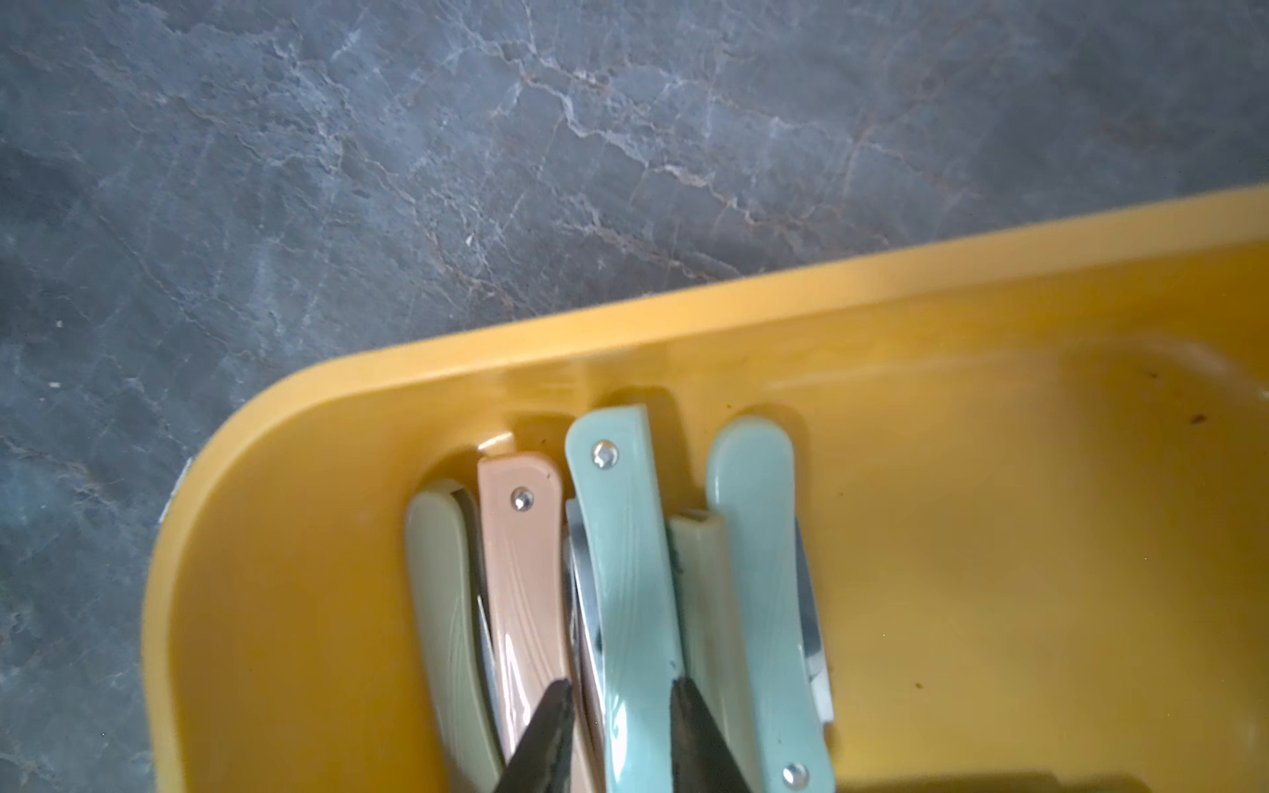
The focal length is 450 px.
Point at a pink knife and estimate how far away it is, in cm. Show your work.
Position in the image: (523, 569)
Edge pixels: (489, 606), (570, 600)
Size in pixels = sqrt((570 - 489)^2 + (606 - 600)^2) = 81 px
Real size: about 2.1 cm
Depth = focal length * real size / size in pixels = 450 * 2.1 / 81 = 11.7 cm
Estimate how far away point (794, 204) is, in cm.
12.6
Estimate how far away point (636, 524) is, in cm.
11.4
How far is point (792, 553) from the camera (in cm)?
11.8
